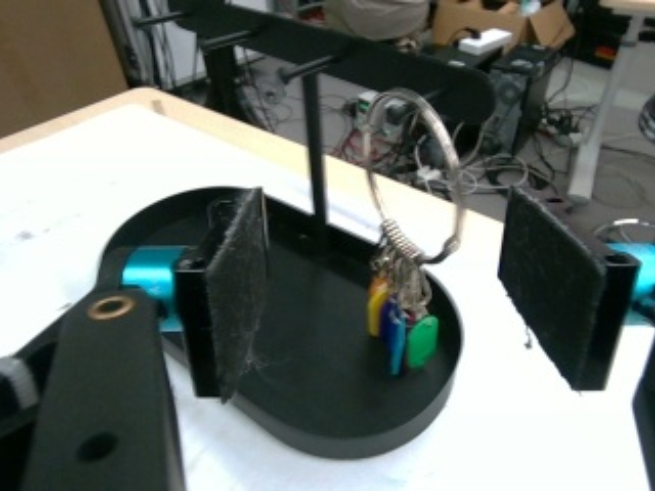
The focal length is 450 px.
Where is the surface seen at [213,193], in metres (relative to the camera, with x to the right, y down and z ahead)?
(-0.104, -0.048, 0.415)

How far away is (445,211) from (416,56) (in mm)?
245

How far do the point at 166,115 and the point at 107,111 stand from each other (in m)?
0.097

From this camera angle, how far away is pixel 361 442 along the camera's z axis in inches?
9.34

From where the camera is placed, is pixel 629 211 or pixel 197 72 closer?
pixel 629 211

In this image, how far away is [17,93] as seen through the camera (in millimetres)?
1640

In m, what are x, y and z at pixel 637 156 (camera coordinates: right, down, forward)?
(1.171, -0.337, 1.613)

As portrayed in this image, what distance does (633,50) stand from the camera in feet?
4.389

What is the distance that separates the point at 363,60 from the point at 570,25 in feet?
8.760

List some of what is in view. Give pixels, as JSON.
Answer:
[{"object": "key ring", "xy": [418, 174]}]

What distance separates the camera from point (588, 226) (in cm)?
133.6

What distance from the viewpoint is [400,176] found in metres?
1.631

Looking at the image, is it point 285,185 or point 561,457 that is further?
point 285,185

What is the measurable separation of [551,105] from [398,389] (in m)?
2.068

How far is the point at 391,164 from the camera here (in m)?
1.676

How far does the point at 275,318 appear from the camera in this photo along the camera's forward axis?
0.335m

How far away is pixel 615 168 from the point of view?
5.122 ft

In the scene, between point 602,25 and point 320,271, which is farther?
point 602,25
